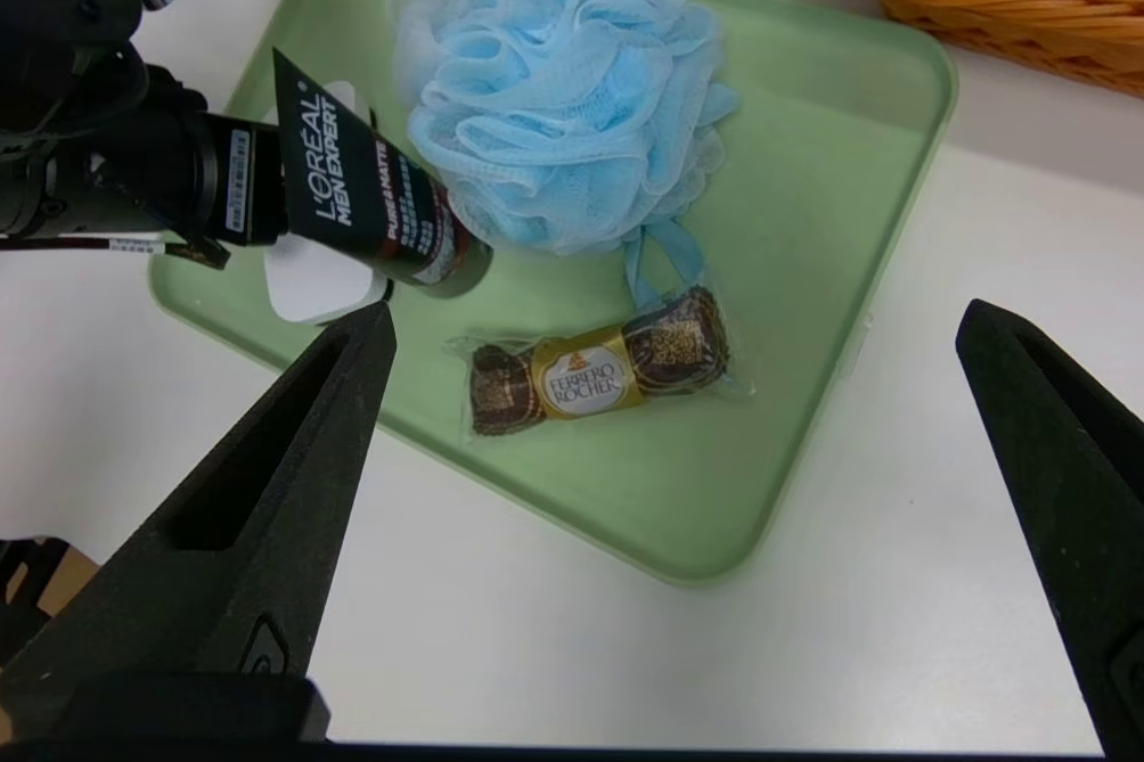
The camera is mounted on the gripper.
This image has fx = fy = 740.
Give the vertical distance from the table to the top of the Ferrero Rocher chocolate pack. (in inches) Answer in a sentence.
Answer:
Measured up from the table, the highest point of the Ferrero Rocher chocolate pack is at 1.7 inches.
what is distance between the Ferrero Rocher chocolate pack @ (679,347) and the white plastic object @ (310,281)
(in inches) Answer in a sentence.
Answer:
The Ferrero Rocher chocolate pack @ (679,347) and the white plastic object @ (310,281) are 7.6 inches apart.
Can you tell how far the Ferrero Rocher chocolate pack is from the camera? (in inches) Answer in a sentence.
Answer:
The Ferrero Rocher chocolate pack appears at a camera distance of 12.1 inches.
